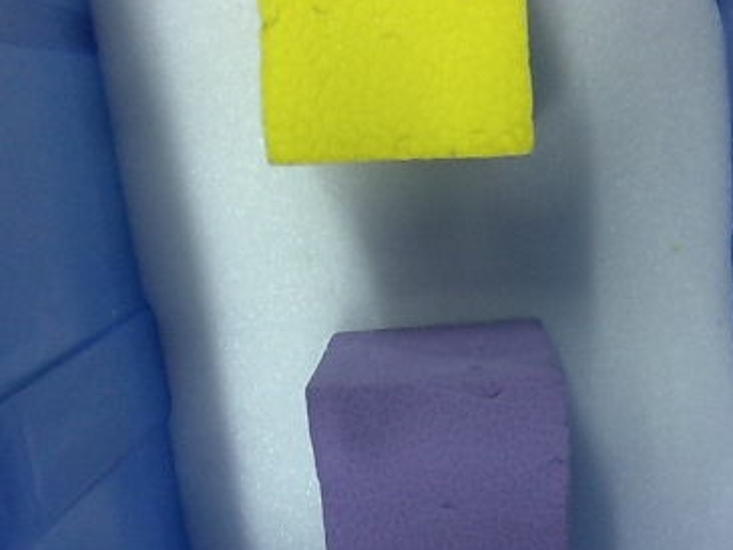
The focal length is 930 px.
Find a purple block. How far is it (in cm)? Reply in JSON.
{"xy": [446, 470], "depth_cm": 21.5}
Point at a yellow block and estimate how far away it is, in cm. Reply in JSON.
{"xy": [392, 15], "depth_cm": 19.6}
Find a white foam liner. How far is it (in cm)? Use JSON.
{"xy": [659, 422], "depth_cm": 27.5}
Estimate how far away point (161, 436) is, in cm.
27.2
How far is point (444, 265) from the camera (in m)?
0.27
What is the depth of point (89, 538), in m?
0.22
